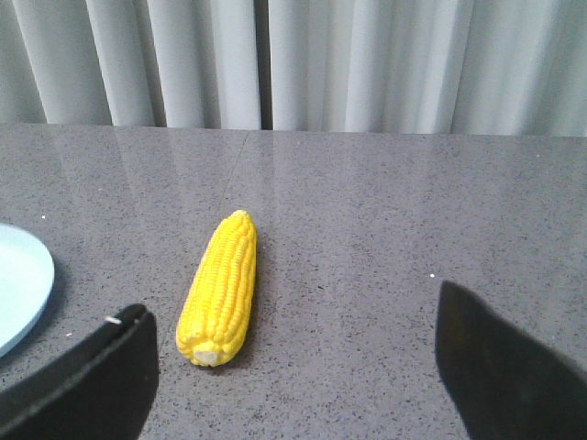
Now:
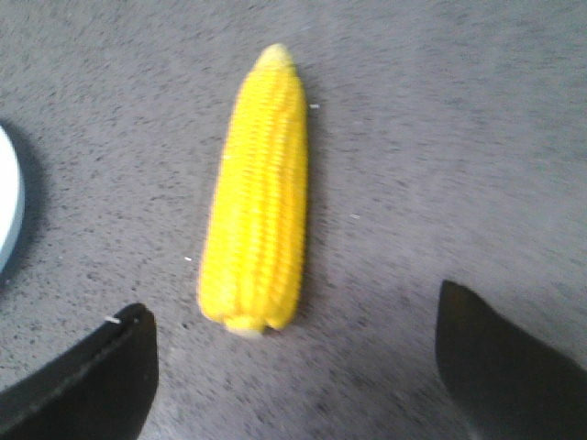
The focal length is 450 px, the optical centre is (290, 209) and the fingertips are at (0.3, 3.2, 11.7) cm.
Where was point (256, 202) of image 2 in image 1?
[221, 275]
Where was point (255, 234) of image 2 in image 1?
[219, 291]
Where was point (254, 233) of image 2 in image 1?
[218, 291]
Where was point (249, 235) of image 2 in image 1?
[215, 292]
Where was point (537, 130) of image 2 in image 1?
[407, 260]
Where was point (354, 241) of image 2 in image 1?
[286, 319]
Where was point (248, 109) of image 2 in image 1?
[220, 234]
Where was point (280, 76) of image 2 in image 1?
[242, 220]
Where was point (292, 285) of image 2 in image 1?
[241, 323]
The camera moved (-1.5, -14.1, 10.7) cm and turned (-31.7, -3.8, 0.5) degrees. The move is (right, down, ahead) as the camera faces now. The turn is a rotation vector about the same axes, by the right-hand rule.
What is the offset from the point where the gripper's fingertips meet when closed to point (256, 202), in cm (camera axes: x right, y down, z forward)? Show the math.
In image 1: (221, 275)
Lens distortion: small
With the camera's turn undone = (221, 275) rotated by (31.7, 3.8, -0.5) degrees = (247, 16)
Shift in y = 16 - 202 = -186 px
Pixels from centre = 16 - 209 = -193 px
Depth = (focal length * move down - pixels from centre * move ahead) / shift = (450 * (-14.1) - (-193) * 10.7) / (-186) = (-6345 - (-2065.1)) / (-186) = -4279.9 / (-186) = 23.0 cm
Right of the camera = (x - centre x) * depth / focal length = (256 - 290) * 23.0 / 450 = -1.7 cm
Down from the camera = (y - centre y) * depth / focal length = (202 - 209) * 23.0 / 450 = -0.4 cm
From the fingertips = (right, down, depth) - fingertips = (-1.7, -0.4, 23.0) - (0.3, 3.2, 11.7) = (-2.0, -3.6, 11.3) cm
If I closed now, would that point be between the fingertips? no
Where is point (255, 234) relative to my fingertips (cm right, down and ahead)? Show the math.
In image 1: (219, 291)
Lens distortion: small
With the camera's turn undone = (219, 291) rotated by (31.7, 3.8, -0.5) degrees = (247, 34)
Shift in y = 34 - 234 = -200 px
Pixels from centre = 34 - 209 = -175 px
Depth = (focal length * move down - pixels from centre * move ahead) / shift = (450 * (-14.1) - (-175) * 10.7) / (-200) = (-6345 - (-1872.5)) / (-200) = -4472.5 / (-200) = 22.4 cm
Right of the camera = (x - centre x) * depth / focal length = (255 - 290) * 22.4 / 450 = -1.7 cm
Down from the camera = (y - centre y) * depth / focal length = (234 - 209) * 22.4 / 450 = 1.2 cm
From the fingertips = (right, down, depth) - fingertips = (-1.7, 1.2, 22.4) - (0.3, 3.2, 11.7) = (-2.0, -2.0, 10.7) cm
If I closed now, would that point be between the fingertips? no
